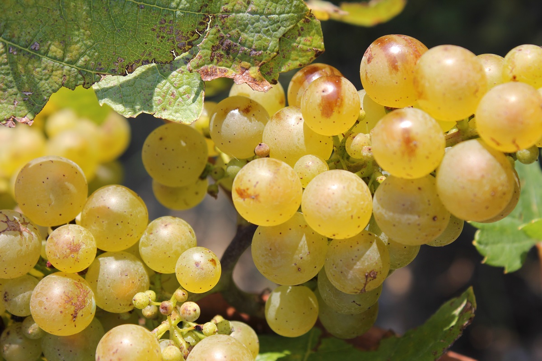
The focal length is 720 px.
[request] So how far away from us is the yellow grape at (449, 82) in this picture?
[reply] 5.9 in
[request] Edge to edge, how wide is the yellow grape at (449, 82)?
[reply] 0.6 in
